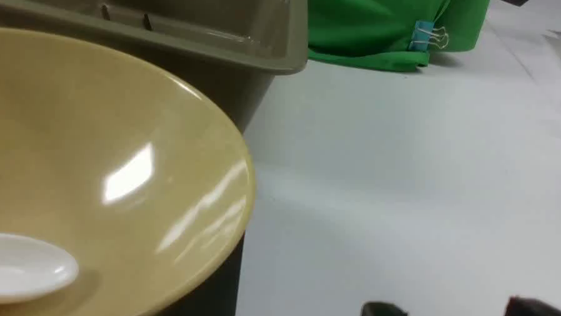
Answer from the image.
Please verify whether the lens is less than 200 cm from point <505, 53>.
Yep.

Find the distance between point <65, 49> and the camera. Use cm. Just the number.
32.4

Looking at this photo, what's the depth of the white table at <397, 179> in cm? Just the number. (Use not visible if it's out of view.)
46.1

